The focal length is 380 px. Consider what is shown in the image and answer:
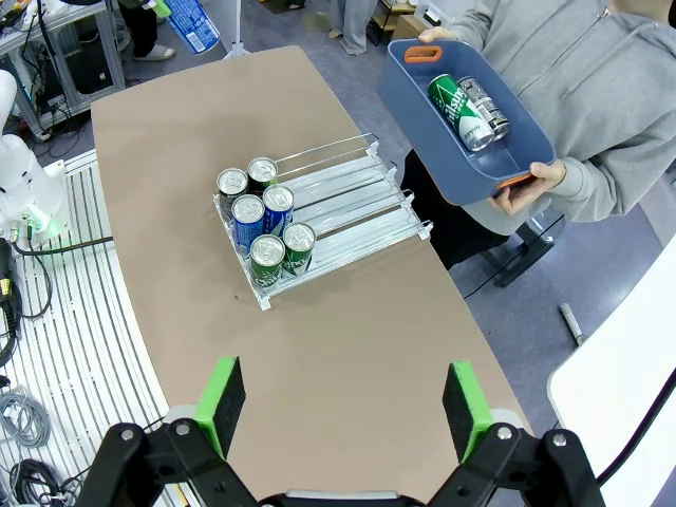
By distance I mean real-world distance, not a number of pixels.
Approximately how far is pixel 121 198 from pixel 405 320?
2.047ft

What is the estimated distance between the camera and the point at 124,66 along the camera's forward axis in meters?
1.900

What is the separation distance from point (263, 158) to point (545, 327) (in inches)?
71.03

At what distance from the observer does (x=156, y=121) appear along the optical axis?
2.552 ft

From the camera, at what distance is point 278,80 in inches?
34.94

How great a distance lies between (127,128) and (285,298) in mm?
552

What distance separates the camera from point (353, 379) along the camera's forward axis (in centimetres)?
65.1

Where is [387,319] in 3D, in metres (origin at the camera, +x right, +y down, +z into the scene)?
(0.093, 0.108, 0.704)

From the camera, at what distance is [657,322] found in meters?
0.867

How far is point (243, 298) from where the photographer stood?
0.669 metres

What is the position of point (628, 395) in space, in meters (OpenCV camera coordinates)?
(0.778, 0.357, 0.758)

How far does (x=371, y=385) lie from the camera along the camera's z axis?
653 mm

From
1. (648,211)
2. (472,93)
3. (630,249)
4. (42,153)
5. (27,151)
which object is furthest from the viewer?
(648,211)

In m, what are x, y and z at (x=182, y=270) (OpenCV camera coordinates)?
(-0.287, 0.017, 0.667)

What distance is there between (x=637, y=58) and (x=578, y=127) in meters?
0.165

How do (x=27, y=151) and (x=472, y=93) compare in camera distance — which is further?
(x=27, y=151)

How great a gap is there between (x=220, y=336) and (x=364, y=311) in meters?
0.267

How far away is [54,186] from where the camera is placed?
2.442ft

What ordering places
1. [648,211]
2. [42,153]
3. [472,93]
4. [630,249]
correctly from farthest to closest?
[648,211] > [630,249] > [42,153] > [472,93]

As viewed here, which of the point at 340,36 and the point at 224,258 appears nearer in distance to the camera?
the point at 224,258

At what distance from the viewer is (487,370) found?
70.4 cm

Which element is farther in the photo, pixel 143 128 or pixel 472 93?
pixel 143 128

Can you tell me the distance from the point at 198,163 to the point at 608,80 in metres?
0.791
